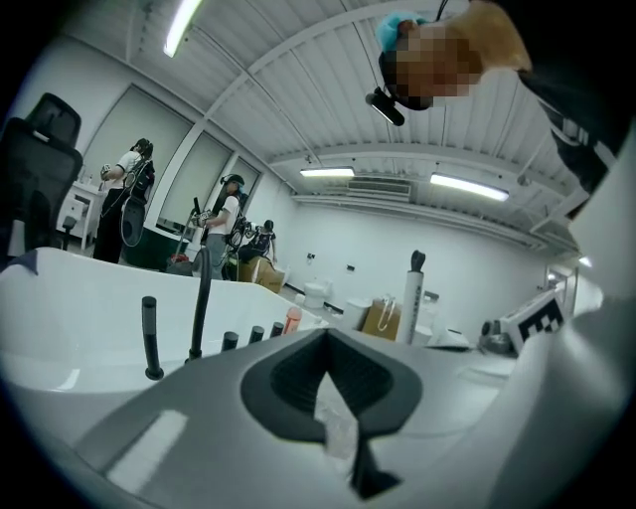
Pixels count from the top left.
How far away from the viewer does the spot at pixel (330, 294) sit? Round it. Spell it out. ten feet
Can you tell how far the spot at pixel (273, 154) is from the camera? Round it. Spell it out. nine feet
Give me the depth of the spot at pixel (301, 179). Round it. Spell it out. eleven feet
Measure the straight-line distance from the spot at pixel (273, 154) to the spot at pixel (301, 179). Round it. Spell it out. three feet
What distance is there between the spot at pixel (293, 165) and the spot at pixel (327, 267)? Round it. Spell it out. eight feet
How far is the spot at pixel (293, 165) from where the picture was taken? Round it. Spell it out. ten feet
